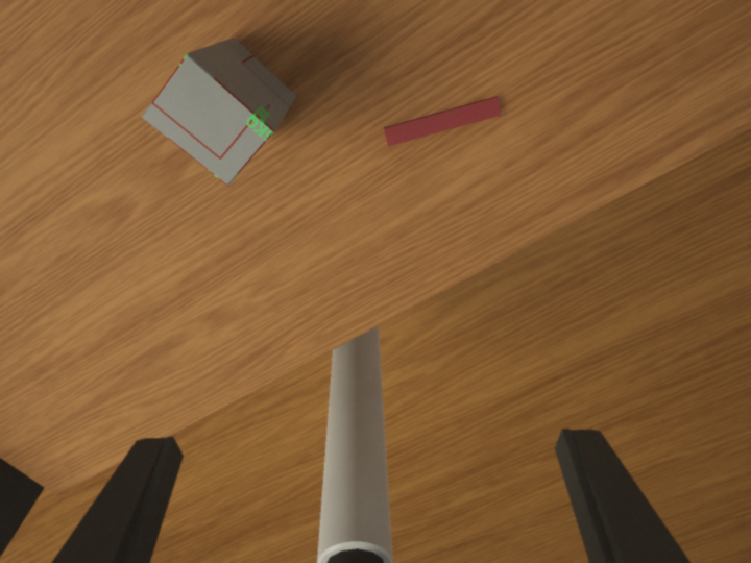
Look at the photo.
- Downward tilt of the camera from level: 60 deg
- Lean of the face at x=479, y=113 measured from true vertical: 90 deg
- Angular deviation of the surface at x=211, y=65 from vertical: 0 deg
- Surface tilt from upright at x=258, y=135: 90 deg
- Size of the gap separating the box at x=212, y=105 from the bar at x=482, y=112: 2.5 inches
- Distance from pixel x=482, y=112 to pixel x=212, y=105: 7.5 inches
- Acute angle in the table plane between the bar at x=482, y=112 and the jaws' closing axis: 13 deg
